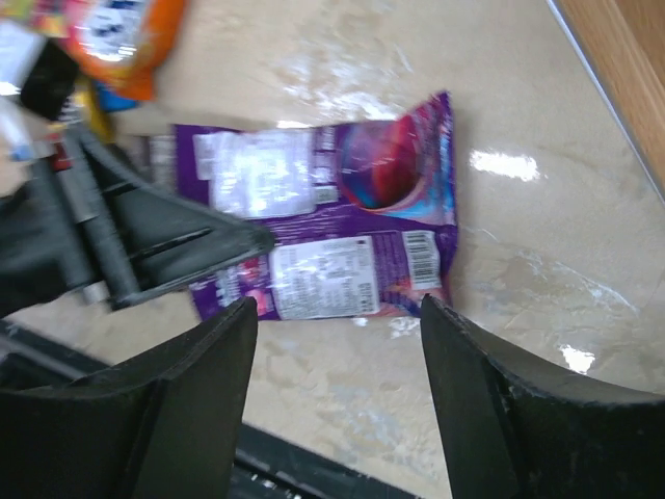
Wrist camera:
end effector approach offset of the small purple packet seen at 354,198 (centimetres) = 9.3
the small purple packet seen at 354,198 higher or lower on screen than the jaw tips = higher
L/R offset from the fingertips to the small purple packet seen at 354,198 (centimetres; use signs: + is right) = 0.9
